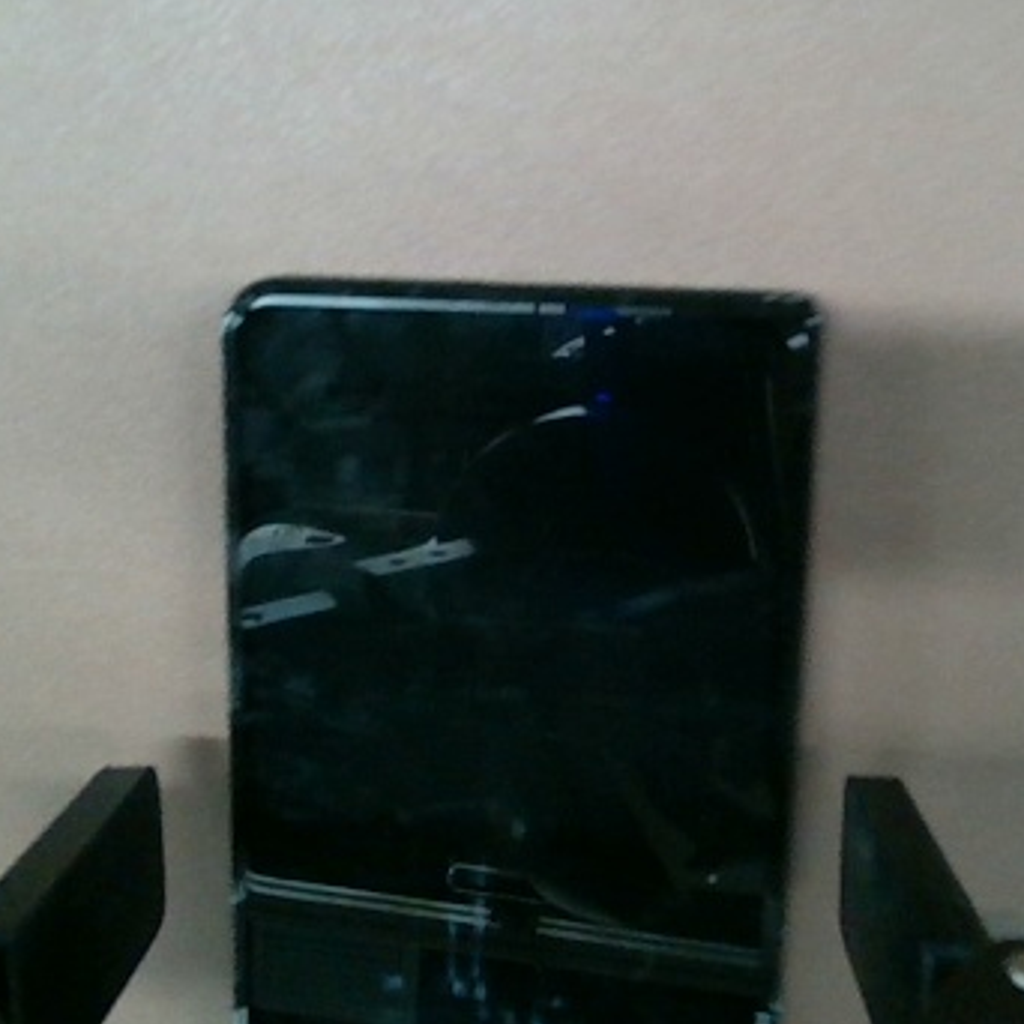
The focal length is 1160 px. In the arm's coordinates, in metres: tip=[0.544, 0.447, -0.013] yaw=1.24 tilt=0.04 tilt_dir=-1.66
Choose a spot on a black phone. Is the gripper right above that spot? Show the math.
Black phone: pixel (516, 504)
Going straight down, the gripper lands at: (512, 803)
Offset right in the image ≈ 0.004 m
Offset up in the image ≈ 0.048 m
Image right, in the arm's axes = (cos(yaw), sin(yaw)) = (cos(1.24), sin(1.24)) = (0.325, 0.946)
Image up, in the arm's axes = (-sin(yaw), cos(yaw)) = (-0.946, 0.325)
Move = offset right × image right + offset up × image up = 0.004 × (0.325, 0.946) + 0.048 × (-0.946, 0.325) = (-0.044, 0.019) m
Target = tip + move = (0.544, 0.447) + (-0.044, 0.019) = (0.500, 0.466) m
Distance to move = √((-0.044)² + 0.019²) = 0.048 m
Lined up (within 0.02 m)? 0.048 ≥ 0.02, so no
